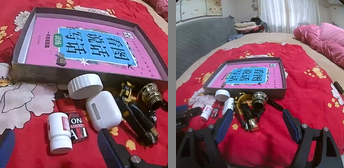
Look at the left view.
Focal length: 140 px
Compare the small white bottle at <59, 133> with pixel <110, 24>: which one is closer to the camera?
It's the small white bottle at <59, 133>.
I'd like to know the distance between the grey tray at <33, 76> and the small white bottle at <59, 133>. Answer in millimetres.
Straight line: 97 mm.
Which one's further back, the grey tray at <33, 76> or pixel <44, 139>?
Looks like the grey tray at <33, 76>.
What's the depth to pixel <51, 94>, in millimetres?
212 mm or so.
